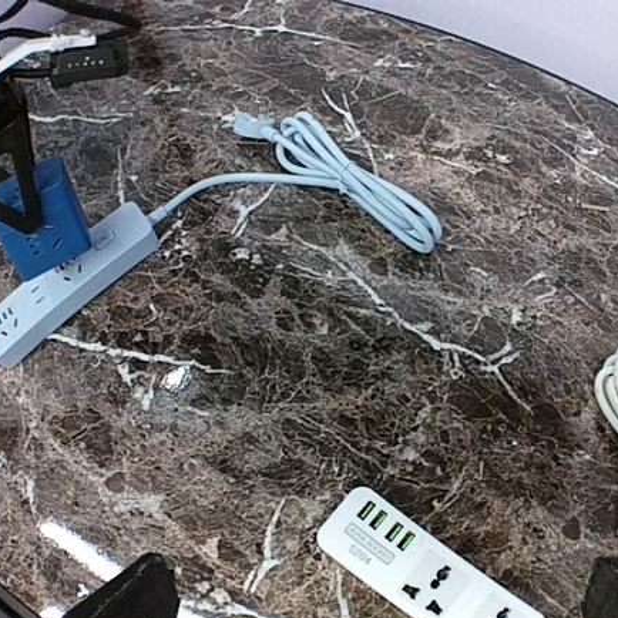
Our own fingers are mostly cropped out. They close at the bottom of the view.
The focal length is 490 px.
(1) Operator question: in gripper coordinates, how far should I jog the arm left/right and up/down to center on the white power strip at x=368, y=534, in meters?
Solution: It's 0.009 m left and 0.140 m down in the gripper's frame.
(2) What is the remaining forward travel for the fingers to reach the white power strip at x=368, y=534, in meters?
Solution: Around 0.142 m to go.
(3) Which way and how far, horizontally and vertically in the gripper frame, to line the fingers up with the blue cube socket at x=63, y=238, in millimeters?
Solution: The sideways and vertical offset from the gripper's axis to the blue cube socket at x=63, y=238 is 219 mm left and 30 mm up.
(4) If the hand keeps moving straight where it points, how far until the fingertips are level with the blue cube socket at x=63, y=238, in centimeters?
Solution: 22.1 cm more.
